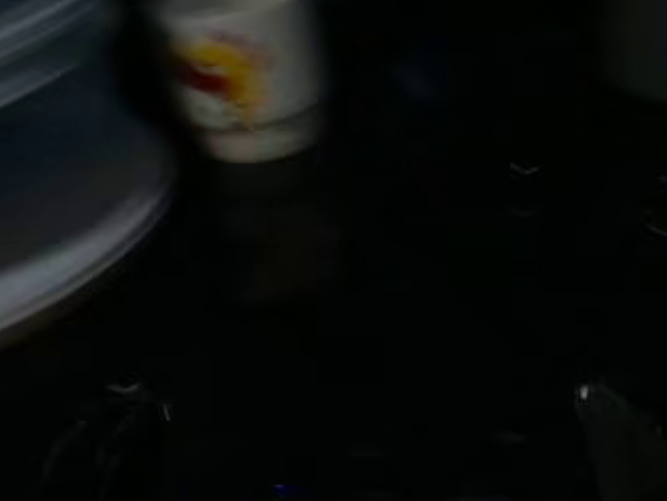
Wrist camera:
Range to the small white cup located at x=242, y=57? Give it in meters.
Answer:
0.397 m
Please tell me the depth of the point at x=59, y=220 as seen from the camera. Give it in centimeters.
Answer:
37.7 cm
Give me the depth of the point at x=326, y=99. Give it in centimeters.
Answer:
44.3 cm
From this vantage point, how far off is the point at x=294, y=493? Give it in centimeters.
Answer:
24.6 cm
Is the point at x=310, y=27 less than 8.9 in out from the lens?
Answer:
no
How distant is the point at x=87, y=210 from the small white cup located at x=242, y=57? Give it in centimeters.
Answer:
10.4 cm
